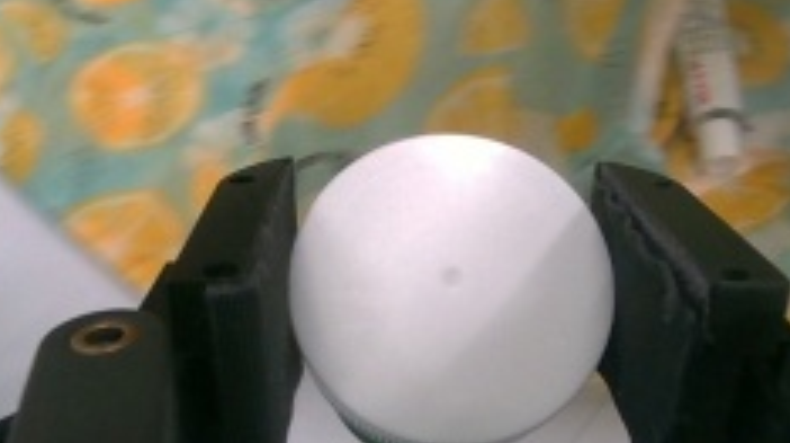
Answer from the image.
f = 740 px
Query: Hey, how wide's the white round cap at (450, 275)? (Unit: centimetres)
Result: Maybe 3.7cm.
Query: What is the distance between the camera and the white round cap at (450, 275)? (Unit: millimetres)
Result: Around 80mm.
